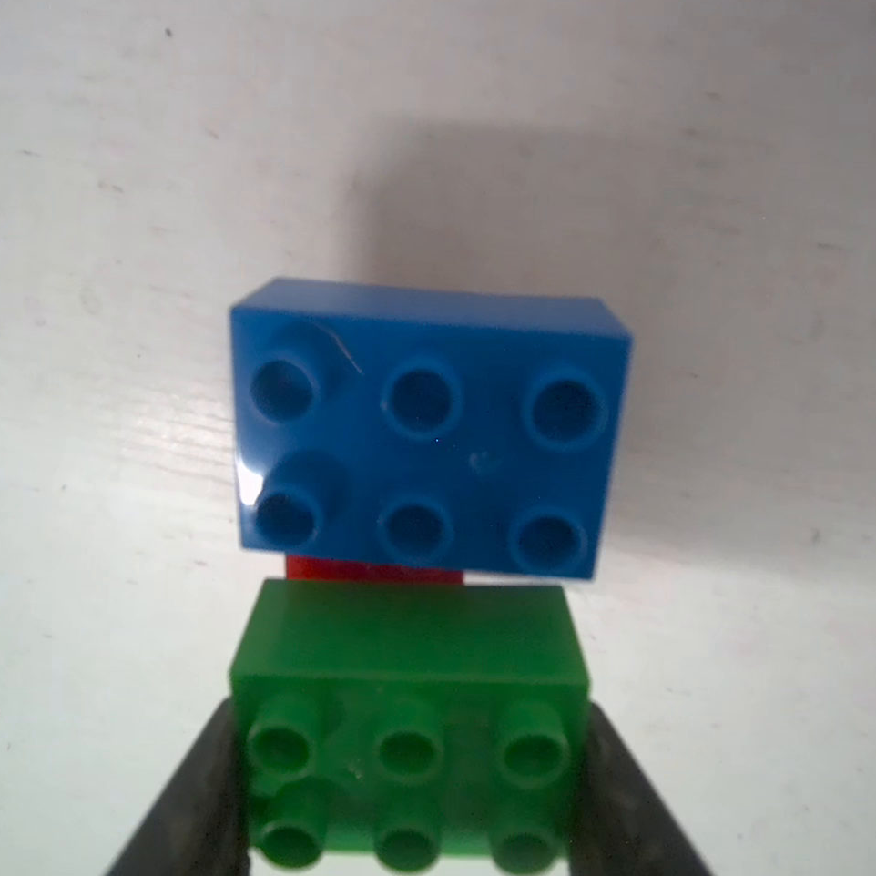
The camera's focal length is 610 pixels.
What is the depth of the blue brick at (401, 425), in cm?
7.2
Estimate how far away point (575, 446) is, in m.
0.070
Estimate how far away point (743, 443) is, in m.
0.113
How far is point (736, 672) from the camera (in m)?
0.130
